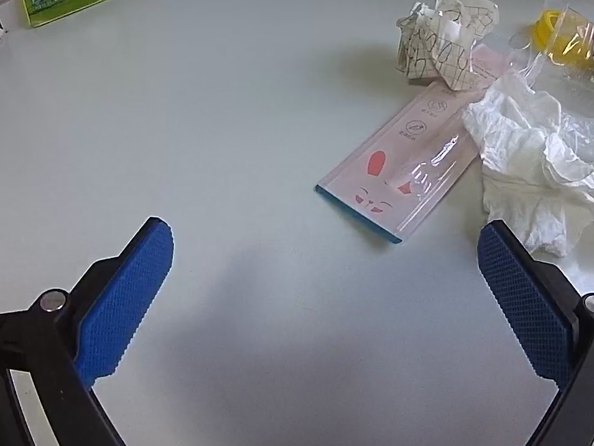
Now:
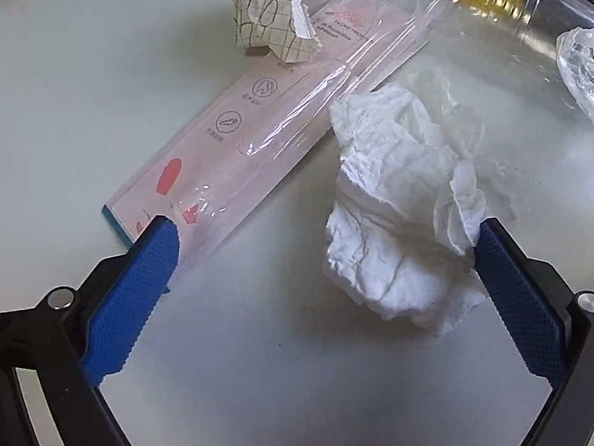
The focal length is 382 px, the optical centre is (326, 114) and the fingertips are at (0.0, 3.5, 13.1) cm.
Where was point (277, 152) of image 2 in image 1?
[466, 148]
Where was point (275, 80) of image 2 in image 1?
[444, 101]
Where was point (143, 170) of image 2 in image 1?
[348, 160]
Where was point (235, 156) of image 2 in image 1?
[428, 149]
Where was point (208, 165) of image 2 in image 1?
[410, 155]
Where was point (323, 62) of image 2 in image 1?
[474, 92]
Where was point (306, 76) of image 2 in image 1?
[469, 99]
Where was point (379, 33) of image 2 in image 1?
[505, 74]
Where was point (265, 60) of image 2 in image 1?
[429, 88]
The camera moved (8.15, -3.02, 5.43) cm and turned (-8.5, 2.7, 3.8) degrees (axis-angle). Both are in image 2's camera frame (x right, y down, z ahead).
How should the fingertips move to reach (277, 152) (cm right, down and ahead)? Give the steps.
Same point in image 1: (466, 148)
Lens distortion: small
Corrected for the turn = (466, 148) rotated by (8.5, -2.7, -3.8) degrees = (446, 83)
Disparity in x = 446 - 277 = 169 px
Pixels from centre = 446 - 326 = 120 px
Depth = (focal length * move right - pixels from centre * move ahead) / disparity = (382 * 8.15 - 120 * 5.43) / 169 = (3113.3 - 651.6) / 169 = 2461.7 / 169 = 14.6 cm
Right of the camera = (x - centre x) * depth / focal length = (277 - 326) * 14.6 / 382 = -1.9 cm
Down from the camera = (y - centre y) * depth / focal length = (152 - 114) * 14.6 / 382 = 1.5 cm
Offset = (right, down, depth) - fingertips = (-1.9, 1.5, 14.6) - (0.0, 3.5, 13.1) = (-1.9, -2.0, 1.5) cm
Between the fingers? no
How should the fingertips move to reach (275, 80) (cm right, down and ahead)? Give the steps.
Same point in image 1: (444, 101)
Lens distortion: small
Corrected for the turn = (444, 101) rotated by (8.5, -2.7, -3.8) degrees = (423, 37)
Disparity in x = 423 - 275 = 148 px
Pixels from centre = 423 - 326 = 97 px
Depth = (focal length * move right - pixels from centre * move ahead) / disparity = (382 * 8.15 - 97 * 5.43) / 148 = (3113.3 - 526.71) / 148 = 2586.59 / 148 = 17.5 cm
Right of the camera = (x - centre x) * depth / focal length = (275 - 326) * 17.5 / 382 = -2.3 cm
Down from the camera = (y - centre y) * depth / focal length = (80 - 114) * 17.5 / 382 = -1.6 cm
Offset = (right, down, depth) - fingertips = (-2.3, -1.6, 17.5) - (0.0, 3.5, 13.1) = (-2.3, -5.1, 4.4) cm
Between the fingers? no
